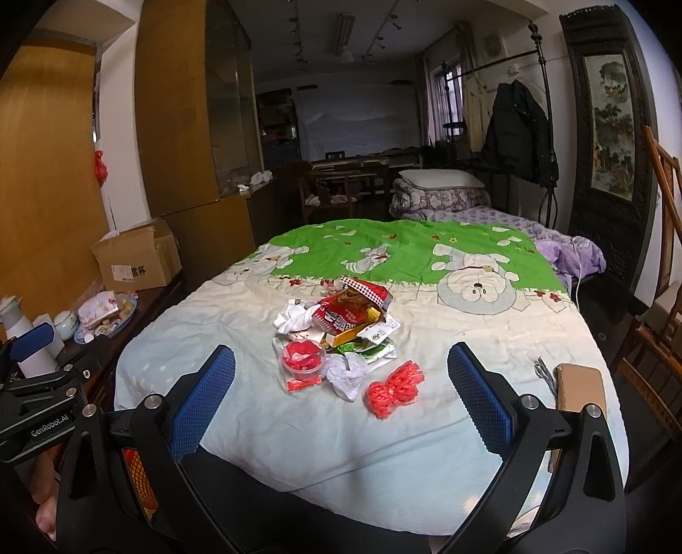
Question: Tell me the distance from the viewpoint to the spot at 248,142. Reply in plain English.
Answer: I'd say 137.5 cm.

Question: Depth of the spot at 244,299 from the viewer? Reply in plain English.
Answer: Looks like 51.3 cm.

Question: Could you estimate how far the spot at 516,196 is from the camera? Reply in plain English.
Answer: About 169.9 cm.

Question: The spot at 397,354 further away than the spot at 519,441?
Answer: yes

